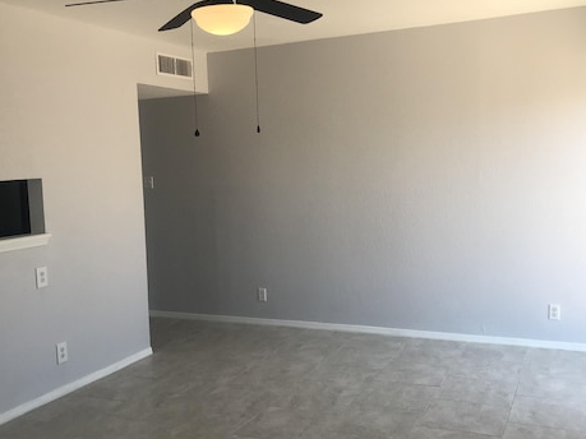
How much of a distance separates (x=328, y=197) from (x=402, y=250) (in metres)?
0.75

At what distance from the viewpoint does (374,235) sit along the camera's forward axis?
17.4 feet

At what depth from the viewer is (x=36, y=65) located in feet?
12.7

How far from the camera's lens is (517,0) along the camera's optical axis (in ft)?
13.9

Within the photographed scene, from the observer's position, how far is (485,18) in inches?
187

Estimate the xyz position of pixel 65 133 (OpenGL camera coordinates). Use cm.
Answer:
(-145, 55, -410)

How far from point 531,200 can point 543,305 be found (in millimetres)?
773

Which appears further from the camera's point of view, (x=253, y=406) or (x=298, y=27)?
(x=298, y=27)

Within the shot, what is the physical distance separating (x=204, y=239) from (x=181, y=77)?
4.83 feet

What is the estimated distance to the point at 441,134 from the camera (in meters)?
5.00

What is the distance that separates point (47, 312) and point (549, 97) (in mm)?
3688

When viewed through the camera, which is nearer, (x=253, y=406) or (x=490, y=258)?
(x=253, y=406)

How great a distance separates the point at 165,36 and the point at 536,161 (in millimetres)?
2880

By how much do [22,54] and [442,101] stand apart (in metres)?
2.98

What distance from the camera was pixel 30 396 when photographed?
3884mm

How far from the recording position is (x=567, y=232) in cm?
470

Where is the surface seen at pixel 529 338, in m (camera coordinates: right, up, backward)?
(1.76, -0.89, -4.91)

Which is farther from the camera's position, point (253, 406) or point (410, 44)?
point (410, 44)

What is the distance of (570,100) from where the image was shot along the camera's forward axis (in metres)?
4.60

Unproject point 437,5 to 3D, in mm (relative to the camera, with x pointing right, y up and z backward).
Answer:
(936, 1390, -4265)

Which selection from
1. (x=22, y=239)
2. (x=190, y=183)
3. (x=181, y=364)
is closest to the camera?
(x=22, y=239)

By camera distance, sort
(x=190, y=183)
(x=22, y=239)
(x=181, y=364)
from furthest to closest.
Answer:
(x=190, y=183)
(x=181, y=364)
(x=22, y=239)

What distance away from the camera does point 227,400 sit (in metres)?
3.97
